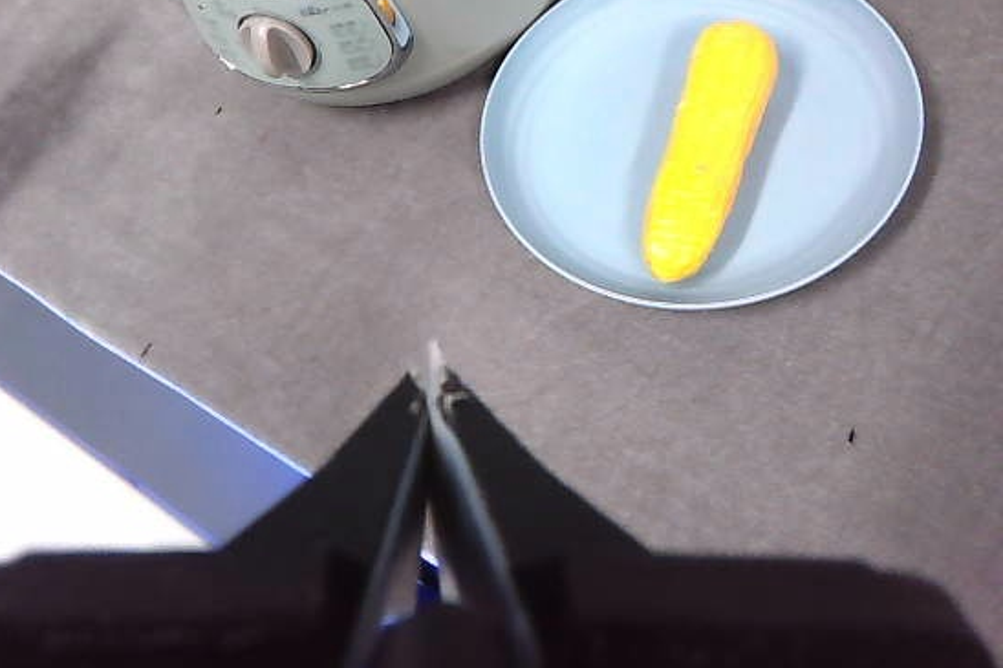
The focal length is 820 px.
If you cut the picture in two and binned the half with the yellow corn, which half, right or left, did you bin?
Answer:
right
Which way should the knob slide to reach the farther side edge of the photo, left or right?
Answer:
right
Going to the knob after the yellow corn, would the gripper head right or left?
Answer:
left
From a fixed spot the same distance from both, which of the knob or the plate at pixel [586, 88] would need more zoom to fill the frame?
Answer:
the knob
Standing equally far from each, which of the knob or the plate at pixel [586, 88] would call for the shorter focal length to fill the shot?
Answer:
the plate
